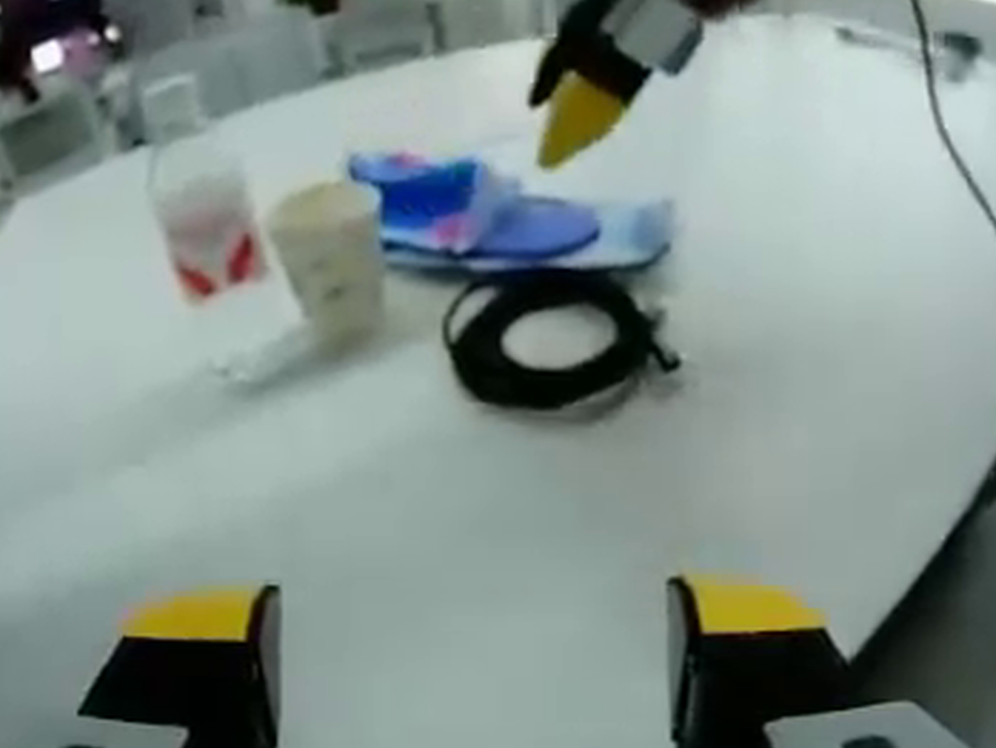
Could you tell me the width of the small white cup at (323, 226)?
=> 56 millimetres.
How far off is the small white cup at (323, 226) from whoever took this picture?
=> 317 millimetres.
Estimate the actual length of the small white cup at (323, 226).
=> 98 millimetres.
